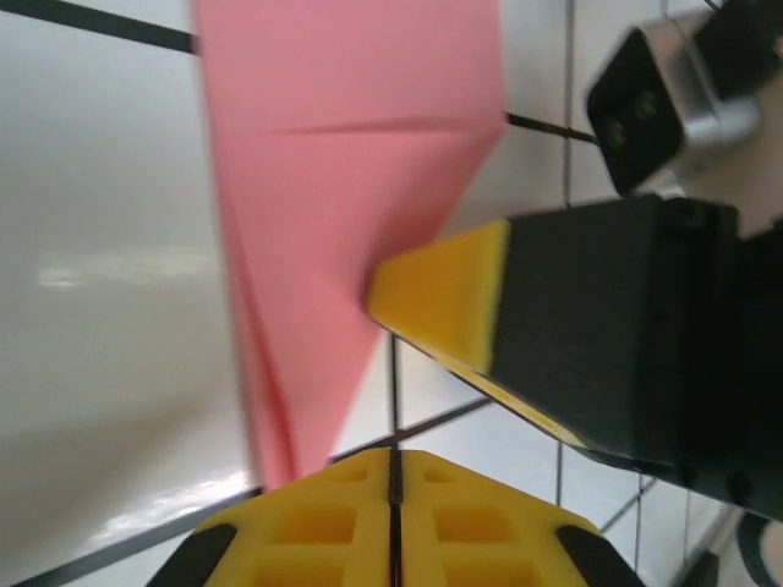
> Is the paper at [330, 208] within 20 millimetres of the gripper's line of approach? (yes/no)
No.
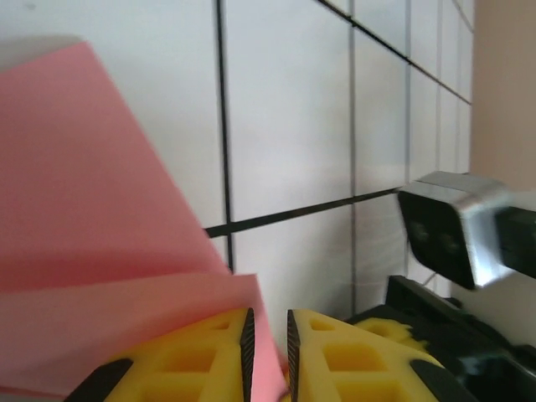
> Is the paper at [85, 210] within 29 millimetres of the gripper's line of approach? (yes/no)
No.
